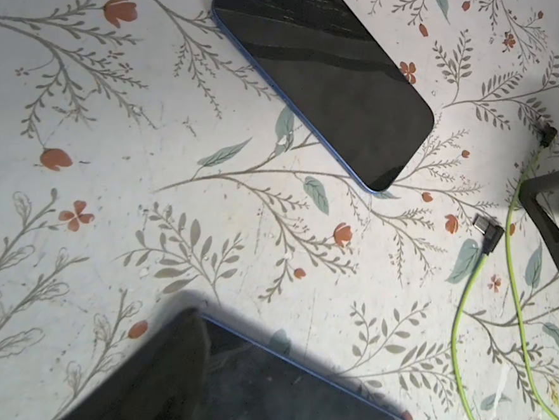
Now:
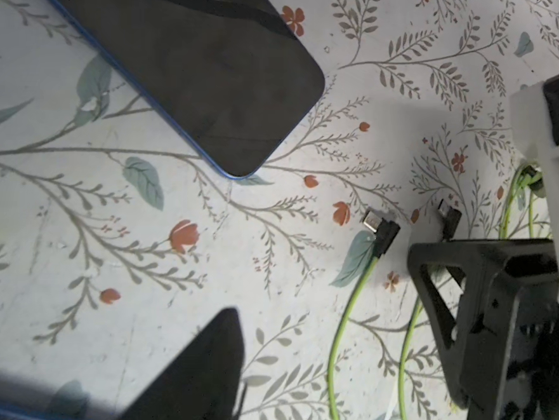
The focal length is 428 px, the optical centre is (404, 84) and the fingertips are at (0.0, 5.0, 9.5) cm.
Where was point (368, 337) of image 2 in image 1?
[477, 327]
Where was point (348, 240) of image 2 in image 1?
[457, 246]
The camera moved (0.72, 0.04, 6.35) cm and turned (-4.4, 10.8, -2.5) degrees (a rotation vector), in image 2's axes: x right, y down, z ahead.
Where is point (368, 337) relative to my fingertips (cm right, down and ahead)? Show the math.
In image 1: (477, 327)
Lens distortion: small
With the camera's turn undone = (477, 327) rotated by (4.4, -10.8, 2.5) degrees = (385, 284)
Parallax in y = 284 − 337 = -53 px
Pixels from centre = 284 − 84 = 200 px
Depth = (focal length × move down − pixels from centre × move ahead) ÷ parallax = (428 × 0.04 − 200 × 6.35) ÷ (-53) = (17.12 − 1270) ÷ (-53) = -1252.88 ÷ (-53) = 23.6 cm
Right of the camera ≈ -2.0 cm
Down from the camera ≈ 13.1 cm
From the fingertips = (right, down, depth) − fingertips = (-2.0, 13.1, 23.6) − (0.0, 5.0, 9.5) = (-2.0, 8.1, 14.1) cm
Would closing now pinch that exact spot? no
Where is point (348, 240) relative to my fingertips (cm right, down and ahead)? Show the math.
In image 1: (457, 246)
Lens distortion: small, but non-square pixels can throw off triangulation
Estimated depth ≈ 23.0 cm
Right of the camera ≈ -3.0 cm
Down from the camera ≈ 7.9 cm
From the fingertips = (right, down, depth) − fingertips = (-3.0, 7.9, 23.0) − (0.0, 5.0, 9.5) = (-3.0, 2.9, 13.5) cm
Would closing now pinch that exact spot? no
